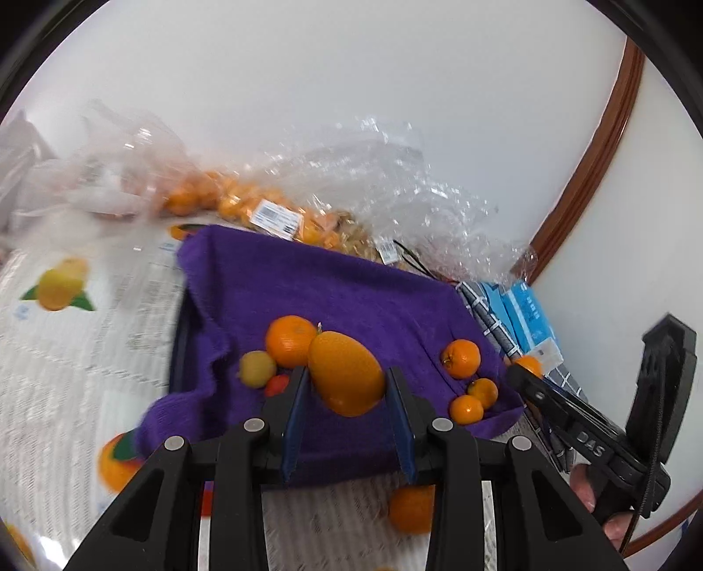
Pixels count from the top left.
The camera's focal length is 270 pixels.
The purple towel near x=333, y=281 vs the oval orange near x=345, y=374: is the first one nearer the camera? no
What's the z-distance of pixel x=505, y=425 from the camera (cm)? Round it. 23 centimetres
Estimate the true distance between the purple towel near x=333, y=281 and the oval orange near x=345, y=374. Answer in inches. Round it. 8 inches
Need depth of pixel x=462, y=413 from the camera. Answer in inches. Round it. 8 inches
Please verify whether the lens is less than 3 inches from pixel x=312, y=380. no
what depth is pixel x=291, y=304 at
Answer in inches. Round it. 10 inches
